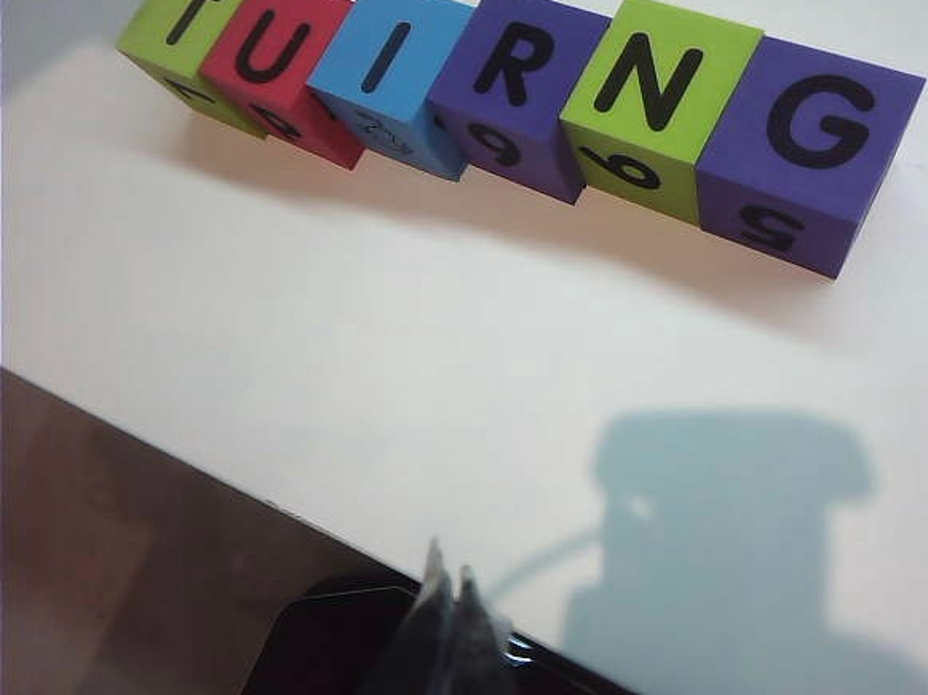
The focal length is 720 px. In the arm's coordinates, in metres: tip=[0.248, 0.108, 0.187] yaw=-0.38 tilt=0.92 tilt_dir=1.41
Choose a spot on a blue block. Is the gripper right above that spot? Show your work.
Blue block: pixel (374, 75)
Spot straight below the gripper: (625, 580)
Gap right in the picture ≈ -0.081 m
Gap up in the picture ≈ 0.172 m
Picture right, in the arm's axes = (cos(yaw), sin(yaw)) = (cos(-0.38), sin(-0.38)) = (0.929, -0.371)
Picture up, in the arm's axes = (-sin(yaw), cos(yaw)) = (0.371, 0.929)
Move = gap right × picture right + gap up × picture up = -0.081 × (0.929, -0.371) + 0.172 × (0.371, 0.929) = (-0.011, 0.190) m
Goal = tip + move = (0.248, 0.108) + (-0.011, 0.190) = (0.237, 0.298) m
Distance to move = √((-0.011)² + 0.190²) = 0.190 m
Lined up (within 0.02 m)? 0.190 ≥ 0.02, so no
